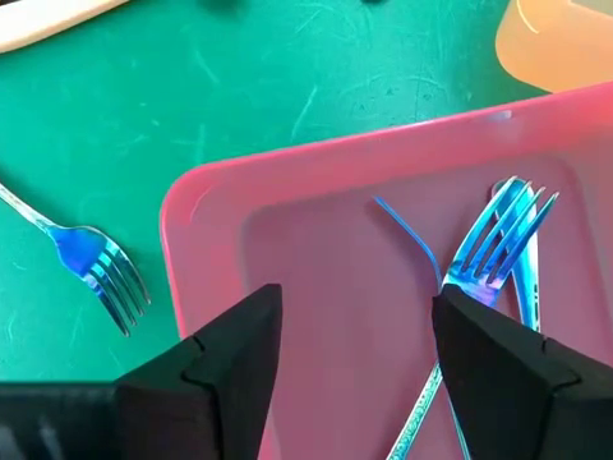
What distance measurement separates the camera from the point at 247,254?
203 mm

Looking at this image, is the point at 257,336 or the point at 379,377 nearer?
the point at 257,336

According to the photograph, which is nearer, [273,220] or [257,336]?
[257,336]

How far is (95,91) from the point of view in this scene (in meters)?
0.217

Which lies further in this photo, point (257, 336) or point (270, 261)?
point (270, 261)

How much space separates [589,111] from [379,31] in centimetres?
10.6

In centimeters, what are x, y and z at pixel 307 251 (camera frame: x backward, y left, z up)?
(-20.0, -0.1, -1.0)

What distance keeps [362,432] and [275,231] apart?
0.103m

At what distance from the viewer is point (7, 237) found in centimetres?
21.6

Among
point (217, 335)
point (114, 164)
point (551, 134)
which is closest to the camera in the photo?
point (217, 335)

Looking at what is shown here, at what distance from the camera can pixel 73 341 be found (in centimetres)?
21.0

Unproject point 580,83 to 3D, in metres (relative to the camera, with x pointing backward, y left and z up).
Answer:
(-0.188, -0.128, 0.068)

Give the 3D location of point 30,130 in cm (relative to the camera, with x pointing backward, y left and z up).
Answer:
(-21.8, 14.4, 5.1)

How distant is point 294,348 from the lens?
198 millimetres

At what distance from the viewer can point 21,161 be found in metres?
0.218

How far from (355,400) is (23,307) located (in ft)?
0.568

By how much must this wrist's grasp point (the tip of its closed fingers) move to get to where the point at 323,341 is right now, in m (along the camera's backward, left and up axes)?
(-0.088, 0.005, -0.034)

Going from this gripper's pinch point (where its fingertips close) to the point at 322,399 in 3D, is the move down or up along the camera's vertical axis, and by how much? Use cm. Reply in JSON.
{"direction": "down", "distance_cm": 6.1}

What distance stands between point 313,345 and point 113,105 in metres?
0.158

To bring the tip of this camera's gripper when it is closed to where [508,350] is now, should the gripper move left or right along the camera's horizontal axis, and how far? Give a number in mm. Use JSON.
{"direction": "right", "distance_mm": 20}

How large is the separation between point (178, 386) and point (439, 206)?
163 millimetres

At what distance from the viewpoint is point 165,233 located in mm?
194

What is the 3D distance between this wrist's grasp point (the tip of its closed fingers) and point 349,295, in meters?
0.089

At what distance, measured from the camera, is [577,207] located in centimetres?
19.0

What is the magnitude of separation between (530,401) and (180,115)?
0.198m

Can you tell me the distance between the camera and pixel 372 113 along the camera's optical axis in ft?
0.668

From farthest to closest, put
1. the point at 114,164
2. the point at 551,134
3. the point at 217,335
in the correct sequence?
the point at 114,164 → the point at 551,134 → the point at 217,335
